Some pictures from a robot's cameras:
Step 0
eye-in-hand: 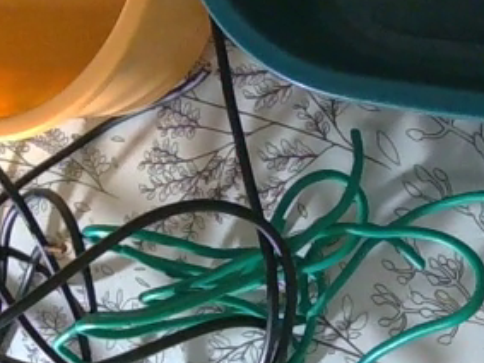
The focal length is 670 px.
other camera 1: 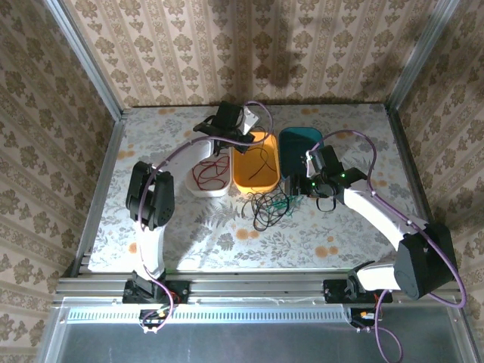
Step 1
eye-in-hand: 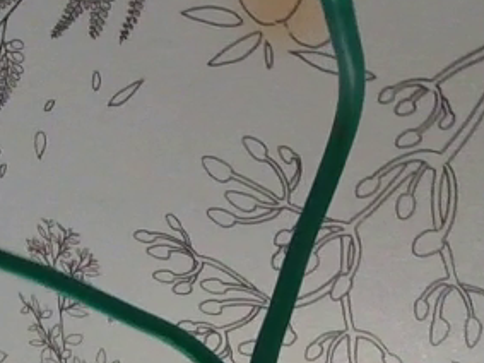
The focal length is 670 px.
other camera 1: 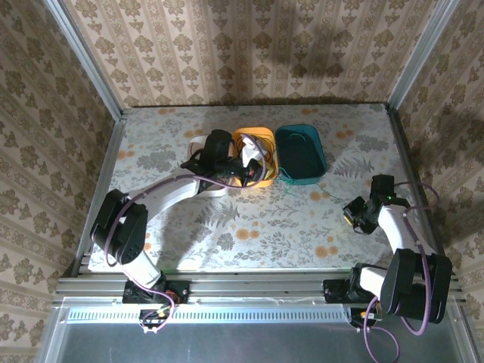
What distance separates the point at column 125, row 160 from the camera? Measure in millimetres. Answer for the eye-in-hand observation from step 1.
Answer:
125
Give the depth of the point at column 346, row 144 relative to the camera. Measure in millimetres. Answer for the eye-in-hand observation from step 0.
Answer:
200
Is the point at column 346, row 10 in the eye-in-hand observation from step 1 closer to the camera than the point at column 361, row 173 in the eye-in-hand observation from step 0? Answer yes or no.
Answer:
Yes.
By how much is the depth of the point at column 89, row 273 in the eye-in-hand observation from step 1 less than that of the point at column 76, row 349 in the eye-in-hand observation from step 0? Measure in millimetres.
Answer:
92
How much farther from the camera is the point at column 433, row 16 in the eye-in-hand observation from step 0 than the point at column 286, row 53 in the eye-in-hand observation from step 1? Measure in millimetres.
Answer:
81
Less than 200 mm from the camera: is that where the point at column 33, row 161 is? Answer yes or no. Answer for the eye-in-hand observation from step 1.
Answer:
Yes.
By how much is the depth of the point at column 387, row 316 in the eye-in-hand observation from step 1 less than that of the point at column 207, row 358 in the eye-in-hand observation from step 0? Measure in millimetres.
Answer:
100
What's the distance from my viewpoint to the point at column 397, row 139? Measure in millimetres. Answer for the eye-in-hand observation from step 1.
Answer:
104
